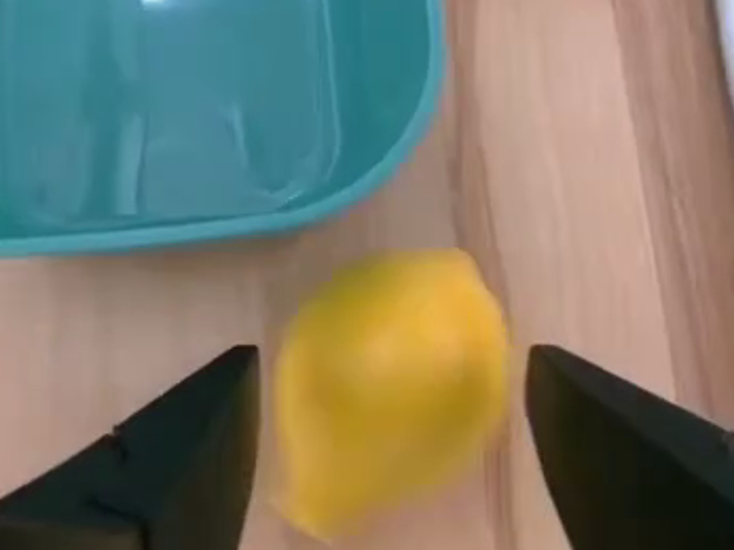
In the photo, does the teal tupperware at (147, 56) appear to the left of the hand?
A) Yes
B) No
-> A)
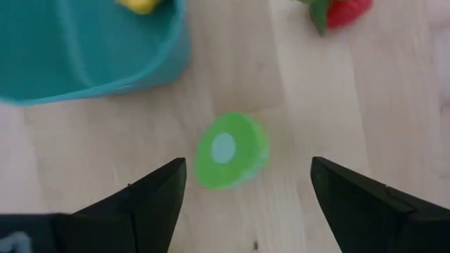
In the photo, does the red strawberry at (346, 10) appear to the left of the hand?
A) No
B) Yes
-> A)
